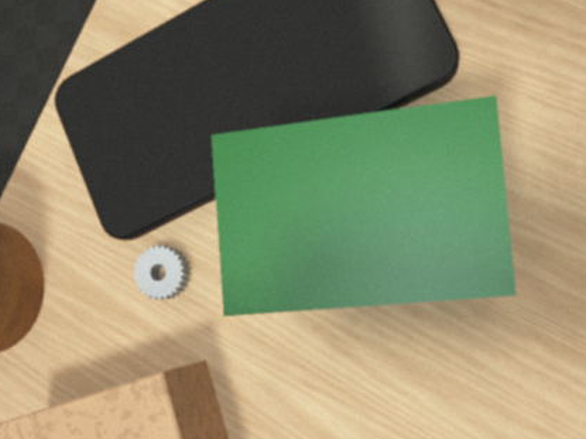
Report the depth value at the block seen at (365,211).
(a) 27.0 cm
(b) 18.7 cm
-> (b)
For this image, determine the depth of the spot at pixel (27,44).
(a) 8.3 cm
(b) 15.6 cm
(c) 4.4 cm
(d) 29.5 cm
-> (d)
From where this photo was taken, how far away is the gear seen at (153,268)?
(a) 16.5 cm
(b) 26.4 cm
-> (b)
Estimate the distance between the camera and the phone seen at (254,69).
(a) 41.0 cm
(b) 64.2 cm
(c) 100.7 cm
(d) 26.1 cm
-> (d)
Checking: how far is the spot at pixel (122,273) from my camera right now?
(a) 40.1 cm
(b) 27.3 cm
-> (b)
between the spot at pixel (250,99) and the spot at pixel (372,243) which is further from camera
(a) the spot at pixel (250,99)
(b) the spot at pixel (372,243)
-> (a)
